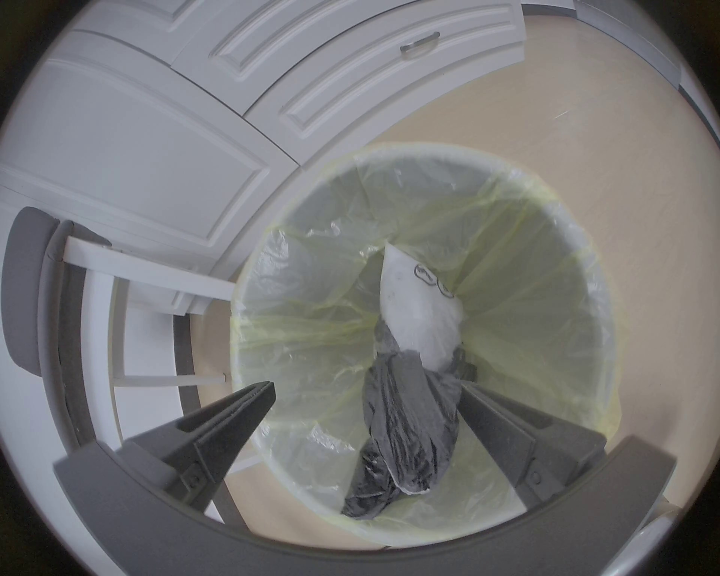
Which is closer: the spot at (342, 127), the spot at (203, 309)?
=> spot at (342, 127)
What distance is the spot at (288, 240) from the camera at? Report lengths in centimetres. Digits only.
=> 14.4
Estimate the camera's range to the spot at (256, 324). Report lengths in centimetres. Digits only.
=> 14.7
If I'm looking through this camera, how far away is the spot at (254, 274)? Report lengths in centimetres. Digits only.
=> 14.3
